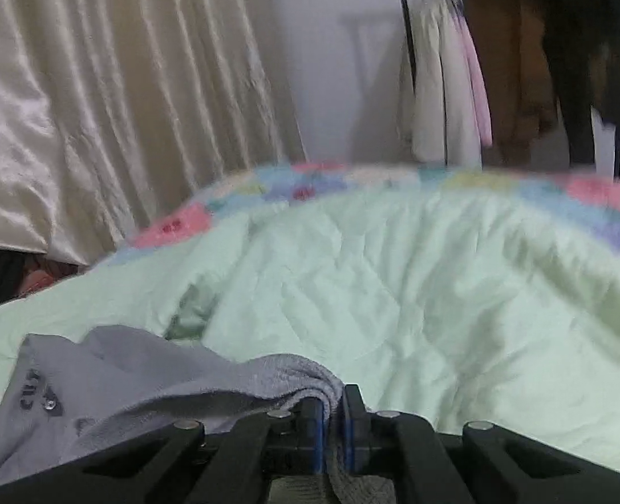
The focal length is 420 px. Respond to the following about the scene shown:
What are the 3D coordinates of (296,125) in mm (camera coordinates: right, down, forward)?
(-52, -481, 1582)

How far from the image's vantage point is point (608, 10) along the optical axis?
644 mm

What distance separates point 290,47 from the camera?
1472 mm

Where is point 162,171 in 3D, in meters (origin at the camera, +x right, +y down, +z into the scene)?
(-0.430, -0.240, 1.190)

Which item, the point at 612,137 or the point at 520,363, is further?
the point at 612,137

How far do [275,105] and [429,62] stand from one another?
71.4 centimetres

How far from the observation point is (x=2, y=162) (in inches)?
26.36

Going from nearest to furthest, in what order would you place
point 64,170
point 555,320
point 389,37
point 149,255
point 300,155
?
point 555,320
point 149,255
point 64,170
point 389,37
point 300,155

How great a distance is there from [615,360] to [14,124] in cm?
99.3

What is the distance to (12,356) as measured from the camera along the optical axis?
1.491 ft

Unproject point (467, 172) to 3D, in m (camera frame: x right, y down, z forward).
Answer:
(0.301, -0.157, 0.780)

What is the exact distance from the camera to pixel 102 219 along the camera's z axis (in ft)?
3.044

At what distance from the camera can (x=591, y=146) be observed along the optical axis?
80.1 centimetres

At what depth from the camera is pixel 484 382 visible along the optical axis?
261 mm

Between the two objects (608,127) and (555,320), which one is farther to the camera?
(608,127)

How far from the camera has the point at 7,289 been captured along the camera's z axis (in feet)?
2.179

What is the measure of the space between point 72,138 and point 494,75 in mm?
971

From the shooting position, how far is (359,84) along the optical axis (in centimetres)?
142.7

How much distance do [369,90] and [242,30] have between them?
19.01 inches

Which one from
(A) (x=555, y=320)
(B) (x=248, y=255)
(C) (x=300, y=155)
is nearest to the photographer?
(A) (x=555, y=320)

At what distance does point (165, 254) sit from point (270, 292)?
276 millimetres

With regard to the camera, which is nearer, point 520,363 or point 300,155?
point 520,363

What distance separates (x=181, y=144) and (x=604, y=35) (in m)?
1.164
